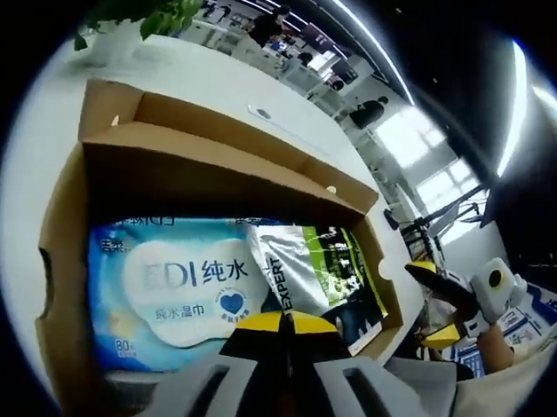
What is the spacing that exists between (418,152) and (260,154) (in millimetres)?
4928

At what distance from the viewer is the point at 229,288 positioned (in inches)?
4.60

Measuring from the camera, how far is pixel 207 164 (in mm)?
107

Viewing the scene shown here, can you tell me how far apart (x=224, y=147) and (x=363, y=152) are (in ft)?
15.65

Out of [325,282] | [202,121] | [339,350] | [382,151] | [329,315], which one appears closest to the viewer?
[339,350]

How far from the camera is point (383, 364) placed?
0.705 feet

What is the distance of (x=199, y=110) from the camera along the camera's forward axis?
0.669 ft

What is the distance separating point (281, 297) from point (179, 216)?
0.09 metres

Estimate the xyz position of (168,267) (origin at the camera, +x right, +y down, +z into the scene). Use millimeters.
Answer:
(-73, 37, 103)

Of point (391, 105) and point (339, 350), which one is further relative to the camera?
point (391, 105)

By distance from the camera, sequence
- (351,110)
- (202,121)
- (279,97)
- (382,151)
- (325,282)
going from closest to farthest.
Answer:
(325,282) < (202,121) < (279,97) < (351,110) < (382,151)

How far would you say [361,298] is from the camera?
0.522 feet

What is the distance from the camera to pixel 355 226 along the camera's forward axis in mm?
231

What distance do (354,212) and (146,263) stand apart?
0.703 feet

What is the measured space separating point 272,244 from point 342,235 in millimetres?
95

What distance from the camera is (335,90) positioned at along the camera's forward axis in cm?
254.6

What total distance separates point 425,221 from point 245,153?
101.5cm

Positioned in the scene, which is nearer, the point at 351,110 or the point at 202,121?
the point at 202,121

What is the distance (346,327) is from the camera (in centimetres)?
12.8

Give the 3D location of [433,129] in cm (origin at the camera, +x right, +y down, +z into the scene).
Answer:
(383.6, -215.6, 320.4)

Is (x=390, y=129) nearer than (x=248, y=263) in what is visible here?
No

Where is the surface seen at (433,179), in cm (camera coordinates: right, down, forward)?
(356.9, -77.7, 319.6)

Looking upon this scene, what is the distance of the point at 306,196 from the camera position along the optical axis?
16.2 centimetres
